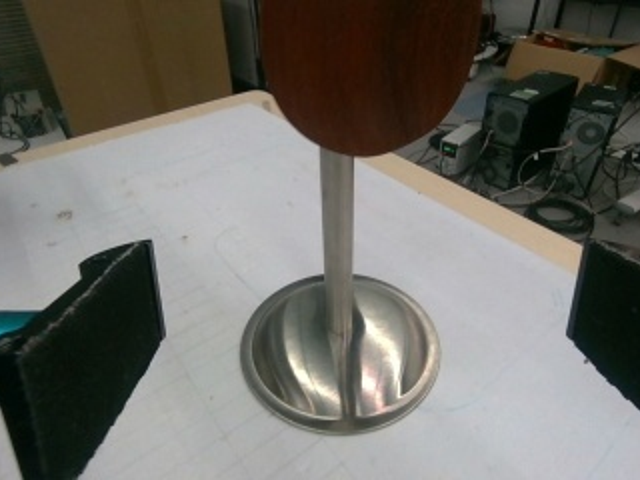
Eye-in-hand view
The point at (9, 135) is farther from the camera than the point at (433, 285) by 65.4 in.
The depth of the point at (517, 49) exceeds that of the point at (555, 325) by 91.7 in.
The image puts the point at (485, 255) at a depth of 15.8 in.
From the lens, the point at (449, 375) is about 11.8 in away.
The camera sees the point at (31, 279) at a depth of 15.7 in.
